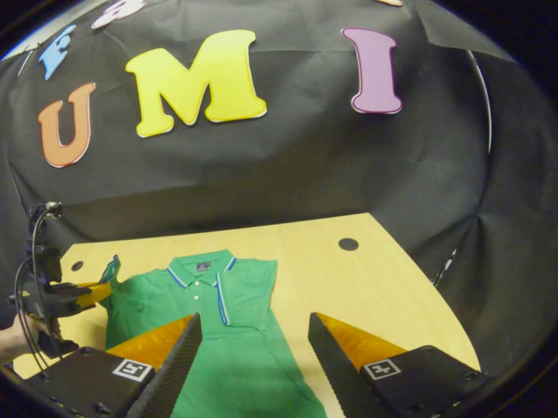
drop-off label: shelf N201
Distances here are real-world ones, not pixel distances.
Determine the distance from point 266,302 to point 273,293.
3.5 centimeters
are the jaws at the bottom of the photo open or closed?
they're open
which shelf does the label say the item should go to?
it should go to shelf N201.
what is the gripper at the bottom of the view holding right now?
nothing, it's empty
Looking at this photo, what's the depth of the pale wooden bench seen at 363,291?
40.9 centimeters
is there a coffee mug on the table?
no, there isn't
